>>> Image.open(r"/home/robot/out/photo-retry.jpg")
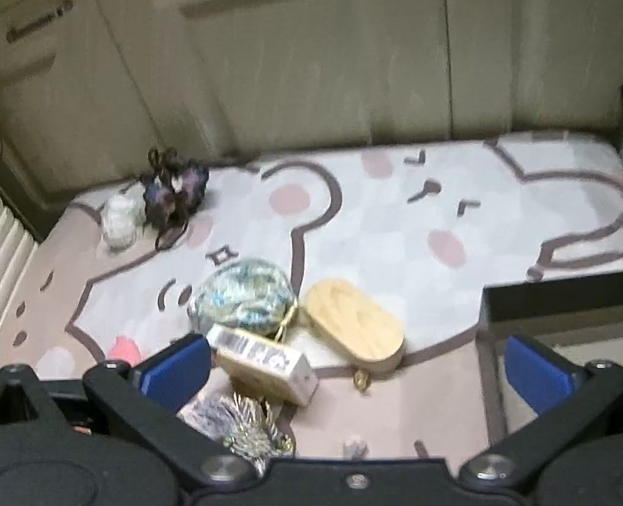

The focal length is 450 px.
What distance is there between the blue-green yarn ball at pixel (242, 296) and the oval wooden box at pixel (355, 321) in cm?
9.6 cm.
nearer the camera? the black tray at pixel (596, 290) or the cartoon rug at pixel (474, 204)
The black tray.
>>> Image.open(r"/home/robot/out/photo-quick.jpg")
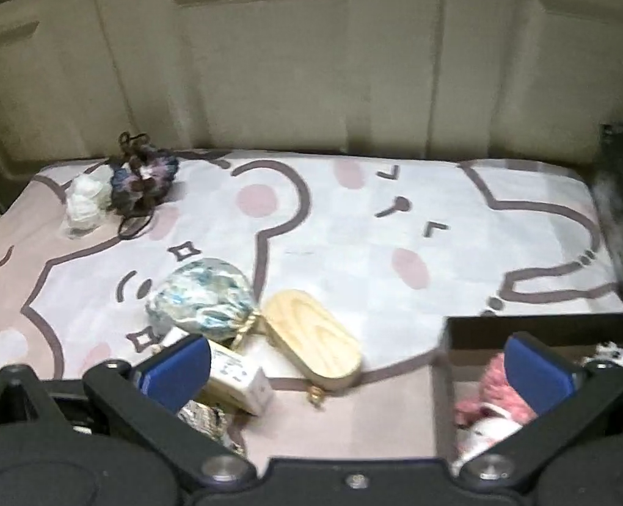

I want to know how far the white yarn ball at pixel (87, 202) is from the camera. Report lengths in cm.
46.2 cm.
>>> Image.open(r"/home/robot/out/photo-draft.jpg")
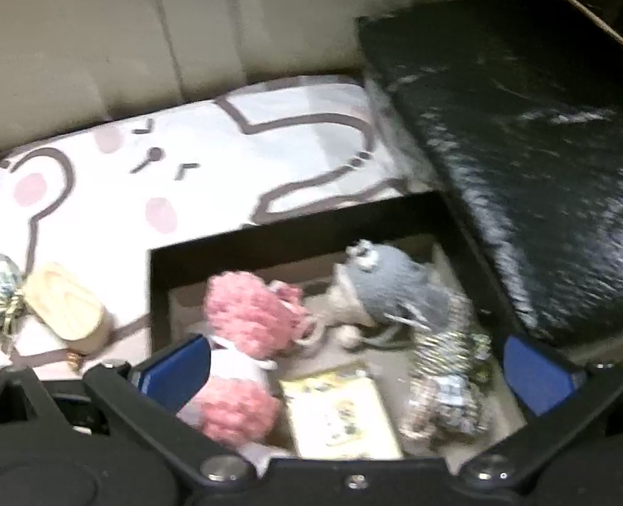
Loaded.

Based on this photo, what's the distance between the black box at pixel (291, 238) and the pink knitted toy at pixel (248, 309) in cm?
6.0 cm.
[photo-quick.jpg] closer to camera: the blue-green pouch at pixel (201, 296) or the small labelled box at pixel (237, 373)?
The small labelled box.
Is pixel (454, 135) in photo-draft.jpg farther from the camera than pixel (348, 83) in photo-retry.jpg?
No.
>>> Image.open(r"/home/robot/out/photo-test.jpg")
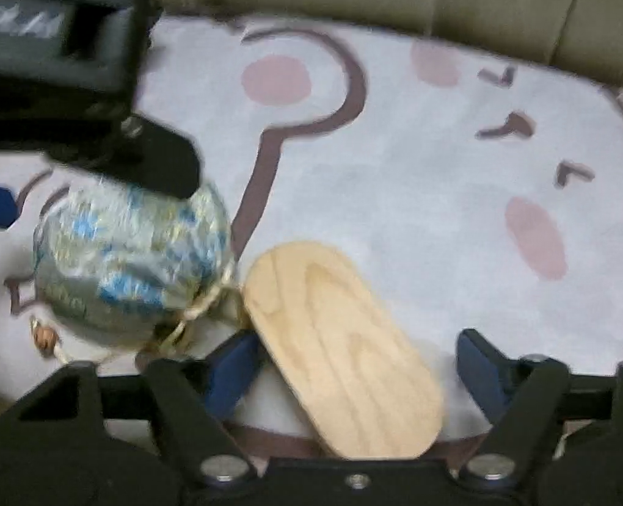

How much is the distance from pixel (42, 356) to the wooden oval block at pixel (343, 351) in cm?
13.3 cm.
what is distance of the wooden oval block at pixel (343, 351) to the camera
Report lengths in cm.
15.0 cm.
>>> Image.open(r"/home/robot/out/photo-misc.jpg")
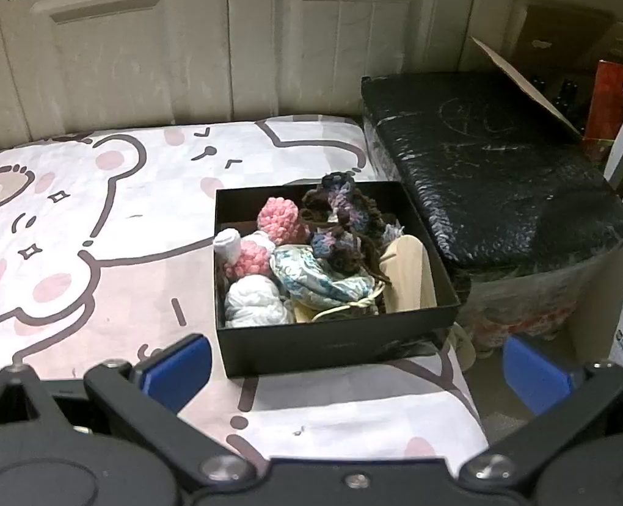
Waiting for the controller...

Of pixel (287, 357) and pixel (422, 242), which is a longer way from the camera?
Pixel (422, 242).
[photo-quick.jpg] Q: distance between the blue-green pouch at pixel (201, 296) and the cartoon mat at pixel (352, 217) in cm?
17.1 cm.
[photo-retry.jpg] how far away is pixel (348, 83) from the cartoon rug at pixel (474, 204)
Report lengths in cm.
18.1 cm.
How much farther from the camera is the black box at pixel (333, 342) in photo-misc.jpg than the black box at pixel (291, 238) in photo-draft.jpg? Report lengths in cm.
6.4 cm.
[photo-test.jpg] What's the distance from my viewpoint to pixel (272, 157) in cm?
23.2 cm.
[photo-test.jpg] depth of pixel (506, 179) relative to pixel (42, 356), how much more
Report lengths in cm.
4.6 cm.
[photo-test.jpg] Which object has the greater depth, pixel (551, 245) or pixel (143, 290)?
Pixel (551, 245).
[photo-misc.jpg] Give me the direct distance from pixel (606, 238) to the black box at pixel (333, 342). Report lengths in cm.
30.5 cm.
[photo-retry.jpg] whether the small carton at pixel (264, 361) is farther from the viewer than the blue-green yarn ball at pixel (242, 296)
No.
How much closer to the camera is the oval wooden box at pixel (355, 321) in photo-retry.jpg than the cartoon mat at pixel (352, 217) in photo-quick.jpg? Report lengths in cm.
10.6 cm.
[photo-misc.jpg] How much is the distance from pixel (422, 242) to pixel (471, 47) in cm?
38.1 cm.
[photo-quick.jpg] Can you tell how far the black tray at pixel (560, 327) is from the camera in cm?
29.8 cm.
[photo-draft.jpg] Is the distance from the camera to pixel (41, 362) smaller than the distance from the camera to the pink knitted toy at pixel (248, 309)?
No.
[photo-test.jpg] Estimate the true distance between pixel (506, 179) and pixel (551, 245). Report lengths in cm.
4.3 cm.
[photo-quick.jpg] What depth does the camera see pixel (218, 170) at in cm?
50.6 cm.
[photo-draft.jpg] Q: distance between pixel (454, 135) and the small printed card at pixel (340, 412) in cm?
20.3 cm.
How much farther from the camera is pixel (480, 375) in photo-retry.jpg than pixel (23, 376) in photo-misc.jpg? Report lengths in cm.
23.6 cm.
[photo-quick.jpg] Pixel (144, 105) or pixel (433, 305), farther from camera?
Pixel (144, 105).
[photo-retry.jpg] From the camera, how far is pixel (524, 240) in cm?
38.4 cm.
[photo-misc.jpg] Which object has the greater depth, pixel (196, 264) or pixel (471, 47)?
Pixel (471, 47).
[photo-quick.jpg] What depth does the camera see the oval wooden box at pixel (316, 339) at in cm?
34.6 cm.
